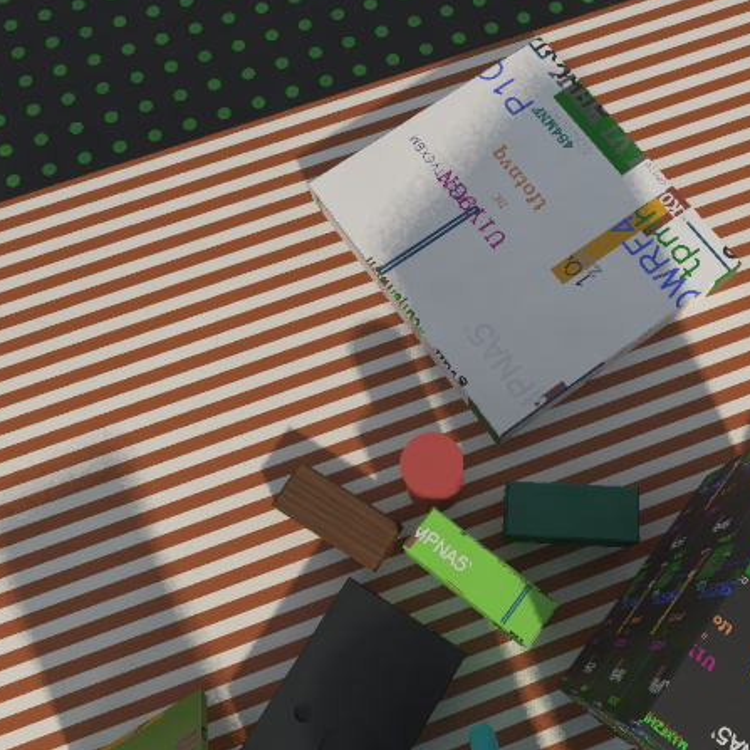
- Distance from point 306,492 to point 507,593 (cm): 10.5
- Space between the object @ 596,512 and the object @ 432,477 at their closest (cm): 2.0
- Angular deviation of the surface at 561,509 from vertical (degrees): 90
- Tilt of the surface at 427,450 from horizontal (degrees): 0
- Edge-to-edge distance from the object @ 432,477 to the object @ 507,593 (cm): 0.4
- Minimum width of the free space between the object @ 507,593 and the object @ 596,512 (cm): 1.1
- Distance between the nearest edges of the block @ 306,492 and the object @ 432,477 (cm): 1.2
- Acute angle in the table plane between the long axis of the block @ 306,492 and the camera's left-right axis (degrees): 33
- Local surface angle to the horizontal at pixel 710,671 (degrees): 0
